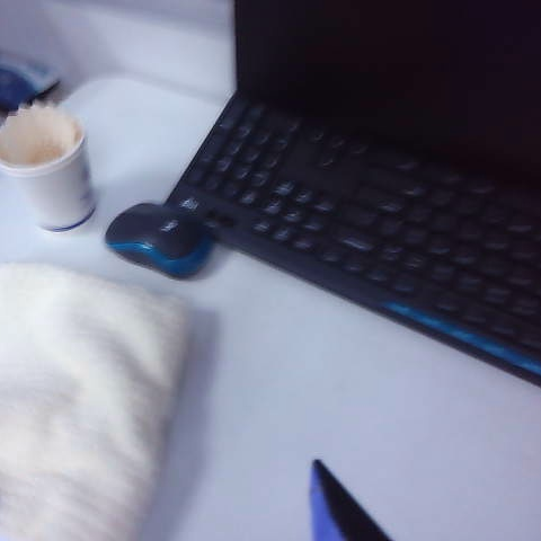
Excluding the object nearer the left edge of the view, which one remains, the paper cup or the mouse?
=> the mouse
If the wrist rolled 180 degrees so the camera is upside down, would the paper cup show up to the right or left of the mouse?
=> right
